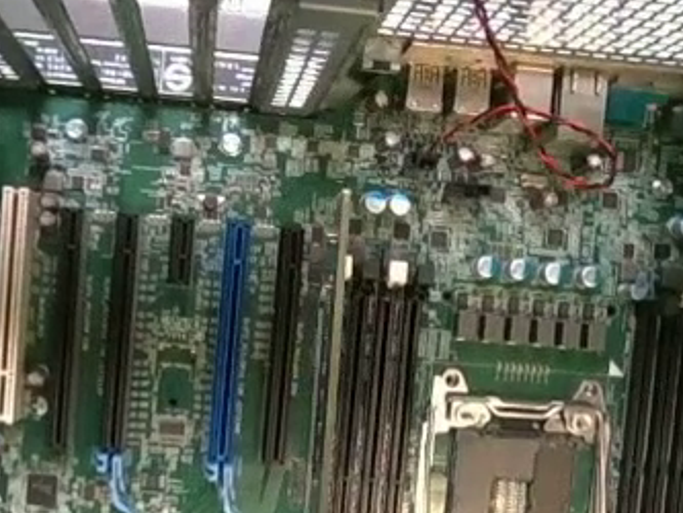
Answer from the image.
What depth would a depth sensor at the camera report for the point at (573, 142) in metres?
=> Seen from the camera, the point at (573, 142) lies at a depth of 0.309 metres.
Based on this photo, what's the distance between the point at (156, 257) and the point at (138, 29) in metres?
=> The point at (138, 29) lies at a distance from the point at (156, 257) of about 0.096 metres.
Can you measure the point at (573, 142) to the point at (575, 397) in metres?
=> In the real scene, the point at (573, 142) and the point at (575, 397) are separated by 0.098 metres, point to point.
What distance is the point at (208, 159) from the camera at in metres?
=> The camera sees the point at (208, 159) at a depth of 0.308 metres.
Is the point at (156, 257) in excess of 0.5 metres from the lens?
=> nope
